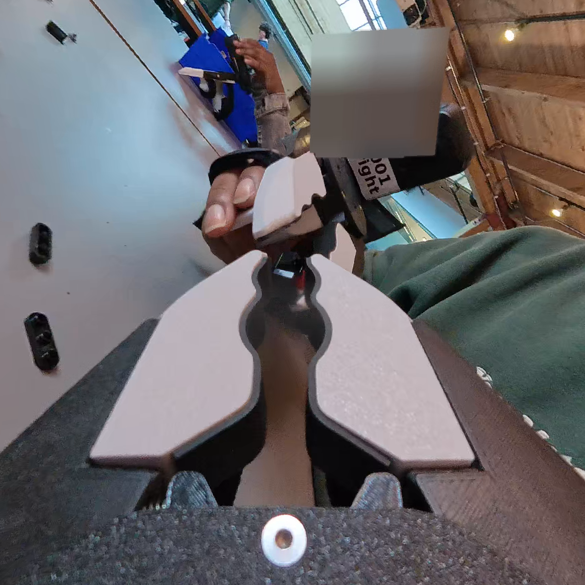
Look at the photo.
Which lies at a shorter distance from the camera: the spot at (572,87) or the spot at (255,54)?
Answer:
the spot at (255,54)
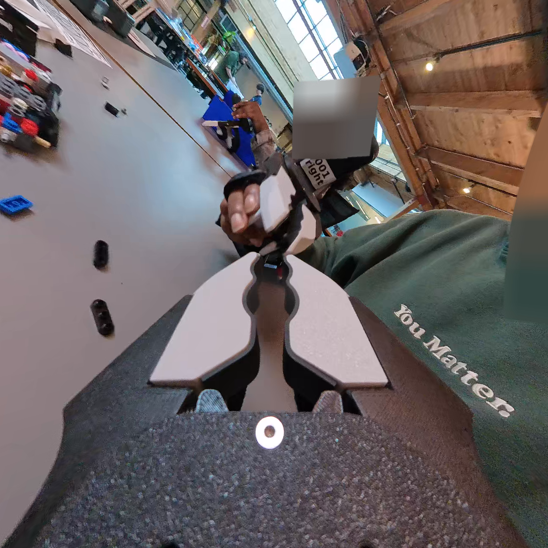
Which lies at a shorter distance from the camera: the spot at (131,273) or the spot at (135,351)?
Answer:
the spot at (135,351)
